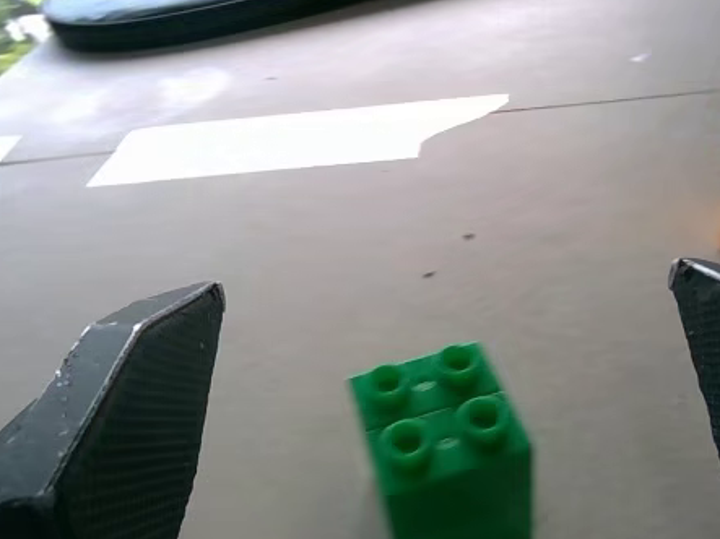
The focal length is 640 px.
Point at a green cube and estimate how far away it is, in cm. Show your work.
Position in the image: (451, 452)
Edges: (377, 479), (526, 439)
Size in the image = √((526 − 377)² + (479 − 439)²) = 154 px
Real size ≈ 2.9 cm
Depth = focal length × real size ÷ size in the image = 640 × 2.9 ÷ 154 = 12.1 cm
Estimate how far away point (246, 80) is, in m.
0.38
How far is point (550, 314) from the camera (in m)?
0.20
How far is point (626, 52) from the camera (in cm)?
35.2
